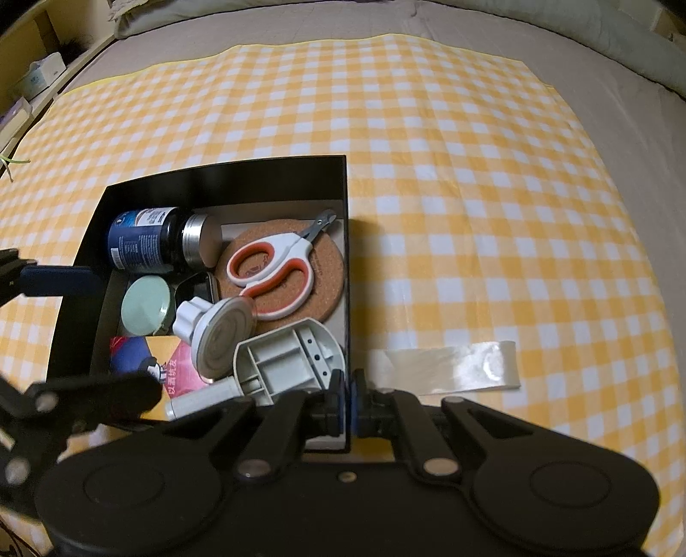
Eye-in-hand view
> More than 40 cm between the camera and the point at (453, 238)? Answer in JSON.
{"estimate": false}
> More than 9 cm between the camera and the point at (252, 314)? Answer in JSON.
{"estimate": true}
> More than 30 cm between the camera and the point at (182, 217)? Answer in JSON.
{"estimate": false}
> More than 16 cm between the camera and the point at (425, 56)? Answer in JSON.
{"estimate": true}
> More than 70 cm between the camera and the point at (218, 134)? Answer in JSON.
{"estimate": false}
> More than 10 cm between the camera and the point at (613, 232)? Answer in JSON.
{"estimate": true}
